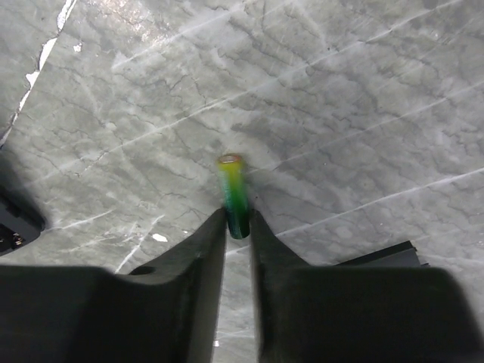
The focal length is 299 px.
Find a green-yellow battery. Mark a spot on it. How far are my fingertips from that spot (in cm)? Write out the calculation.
Where the fingertips would meet: at (236, 216), depth ≈ 14.9 cm
Green-yellow battery: at (232, 185), depth ≈ 13.5 cm
Forward = object depth − fingertip depth = 13.5 − 14.9 = -1.4 cm
Right of the fingertips ≈ -0.1 cm
Down from the fingertips ≈ -1.6 cm
Distance = √(forward² + right² + down²) = √((-1.4)² + (-0.1)² + (-1.6)²) = 2.1 cm
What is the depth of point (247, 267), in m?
0.172
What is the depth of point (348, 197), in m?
0.143
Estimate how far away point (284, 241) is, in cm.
16.0
